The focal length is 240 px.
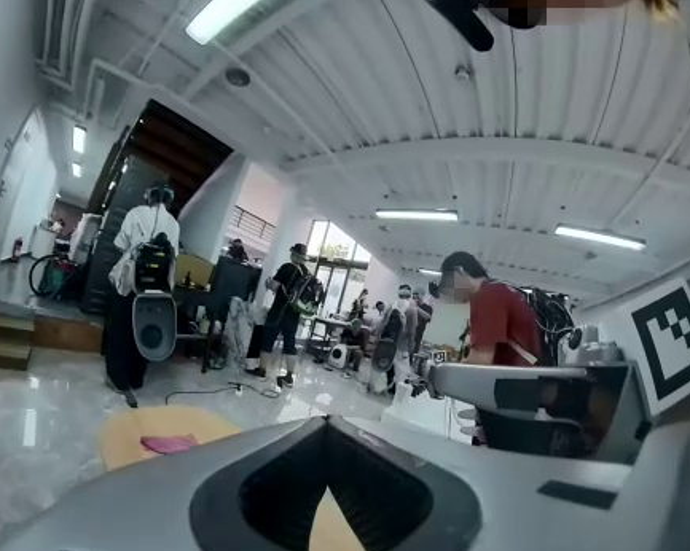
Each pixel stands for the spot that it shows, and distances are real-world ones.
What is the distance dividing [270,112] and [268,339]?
2.54m

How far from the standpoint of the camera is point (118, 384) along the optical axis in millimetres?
1178

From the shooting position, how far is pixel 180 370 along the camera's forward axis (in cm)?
192.0

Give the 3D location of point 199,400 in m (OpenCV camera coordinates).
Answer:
(-1.140, 0.976, 1.541)

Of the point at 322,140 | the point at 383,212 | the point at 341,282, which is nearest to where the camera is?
the point at 322,140

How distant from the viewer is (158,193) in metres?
1.39

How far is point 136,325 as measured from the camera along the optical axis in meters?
1.22

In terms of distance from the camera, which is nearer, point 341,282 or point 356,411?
point 356,411

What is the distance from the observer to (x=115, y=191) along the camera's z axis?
1.74 m

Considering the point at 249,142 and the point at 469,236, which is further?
the point at 469,236

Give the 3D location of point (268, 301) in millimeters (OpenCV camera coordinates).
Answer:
(-1086, 365, 3292)

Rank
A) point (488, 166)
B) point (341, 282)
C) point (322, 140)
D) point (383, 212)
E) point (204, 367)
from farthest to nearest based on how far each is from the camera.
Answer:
1. point (341, 282)
2. point (383, 212)
3. point (322, 140)
4. point (488, 166)
5. point (204, 367)

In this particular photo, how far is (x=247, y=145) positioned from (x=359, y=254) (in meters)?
3.31

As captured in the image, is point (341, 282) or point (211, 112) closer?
point (211, 112)

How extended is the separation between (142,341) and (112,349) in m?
0.31

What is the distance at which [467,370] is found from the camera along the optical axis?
145mm

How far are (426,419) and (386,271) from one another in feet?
13.93

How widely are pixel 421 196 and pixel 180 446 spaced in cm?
369.0

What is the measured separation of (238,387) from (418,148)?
290.1 cm

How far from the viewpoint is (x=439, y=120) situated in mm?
1994

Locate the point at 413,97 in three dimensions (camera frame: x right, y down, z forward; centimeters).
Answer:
(60.1, -152.5, 183.0)

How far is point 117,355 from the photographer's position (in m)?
1.21

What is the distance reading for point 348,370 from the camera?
3989 mm
